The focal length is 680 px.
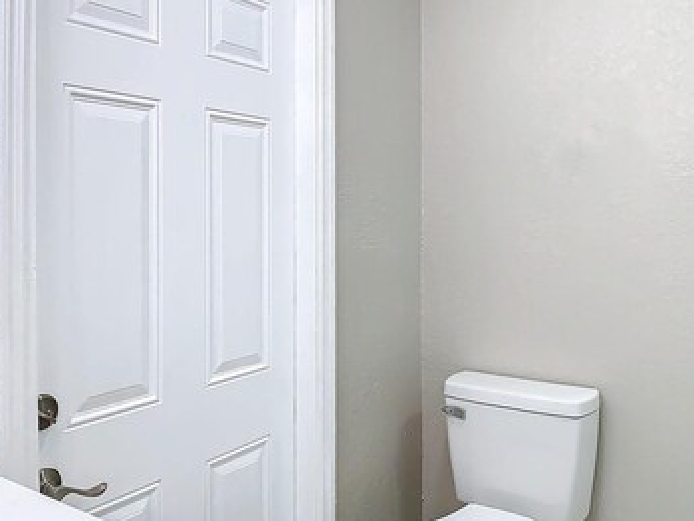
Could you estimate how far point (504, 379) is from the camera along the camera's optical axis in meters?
2.04

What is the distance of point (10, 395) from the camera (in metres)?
1.07

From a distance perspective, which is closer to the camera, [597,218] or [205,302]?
[205,302]

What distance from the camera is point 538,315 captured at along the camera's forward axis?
203cm

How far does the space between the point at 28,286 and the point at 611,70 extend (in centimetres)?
159

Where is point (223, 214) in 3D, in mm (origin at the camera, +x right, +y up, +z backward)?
(-294, 109, -1595)

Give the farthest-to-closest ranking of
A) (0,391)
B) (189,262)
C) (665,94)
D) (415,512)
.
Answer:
1. (415,512)
2. (665,94)
3. (189,262)
4. (0,391)

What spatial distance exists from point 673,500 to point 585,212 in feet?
2.66

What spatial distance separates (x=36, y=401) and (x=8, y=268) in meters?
0.22

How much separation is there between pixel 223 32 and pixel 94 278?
0.65 metres

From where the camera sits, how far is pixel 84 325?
4.29 feet

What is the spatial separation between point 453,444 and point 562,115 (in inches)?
39.8

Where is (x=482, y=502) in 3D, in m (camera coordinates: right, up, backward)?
(0.39, -0.69, -1.97)

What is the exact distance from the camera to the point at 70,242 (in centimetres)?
127

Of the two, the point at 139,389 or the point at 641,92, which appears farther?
the point at 641,92

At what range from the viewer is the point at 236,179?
163 centimetres

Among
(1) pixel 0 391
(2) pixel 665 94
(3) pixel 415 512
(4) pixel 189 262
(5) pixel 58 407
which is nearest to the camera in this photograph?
(1) pixel 0 391

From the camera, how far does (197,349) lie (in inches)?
61.0

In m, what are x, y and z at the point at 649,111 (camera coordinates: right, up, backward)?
(0.82, 0.41, -1.84)

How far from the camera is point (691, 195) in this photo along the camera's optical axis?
1806 mm

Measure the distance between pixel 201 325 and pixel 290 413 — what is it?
16.0 inches

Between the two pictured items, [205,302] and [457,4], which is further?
[457,4]

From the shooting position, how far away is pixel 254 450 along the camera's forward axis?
1.73m
